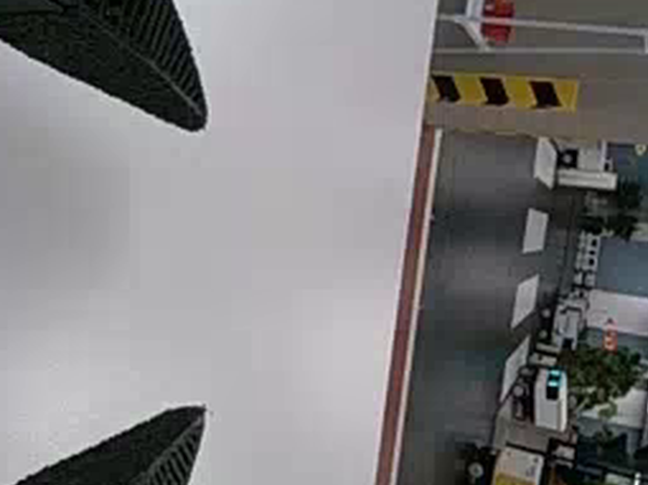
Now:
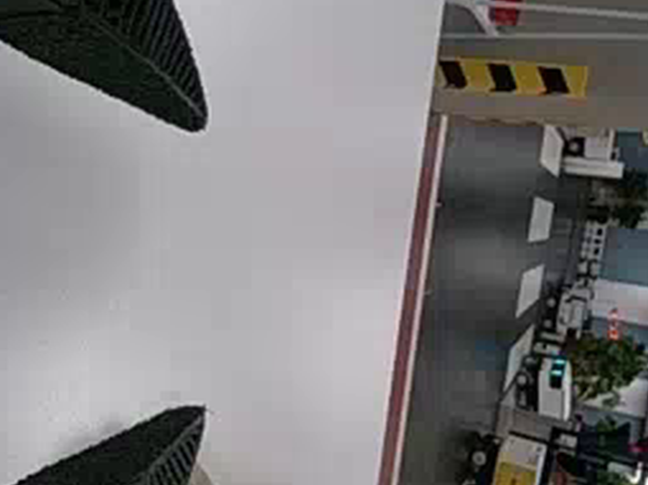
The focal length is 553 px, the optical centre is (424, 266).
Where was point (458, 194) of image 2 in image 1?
[452, 205]
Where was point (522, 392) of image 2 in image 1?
[518, 403]
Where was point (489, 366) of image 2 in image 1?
[485, 377]
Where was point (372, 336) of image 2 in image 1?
[366, 344]
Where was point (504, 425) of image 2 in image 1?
[501, 436]
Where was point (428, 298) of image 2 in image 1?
[423, 309]
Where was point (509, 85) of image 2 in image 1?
[501, 98]
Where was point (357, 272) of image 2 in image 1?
[350, 283]
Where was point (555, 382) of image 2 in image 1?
[551, 393]
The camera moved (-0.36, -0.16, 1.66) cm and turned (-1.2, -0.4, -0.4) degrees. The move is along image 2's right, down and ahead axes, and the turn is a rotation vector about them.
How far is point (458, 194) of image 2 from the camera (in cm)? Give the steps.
In image 1: (452, 205)
Lens distortion: small
Without the rotation = (452, 205) rotated by (1.2, 0.4, 0.4) degrees = (456, 193)
Disparity in x = 456 - 458 = -2 px, too small to triangulate
Estimated depth ~ 366.5 cm
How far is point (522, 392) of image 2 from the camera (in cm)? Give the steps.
In image 1: (518, 403)
Lens distortion: small
Without the rotation = (518, 403) rotated by (1.2, 0.4, 0.4) degrees = (521, 392)
Disparity in x = 521 - 522 = -1 px, too small to triangulate
Estimated depth ~ 750.5 cm
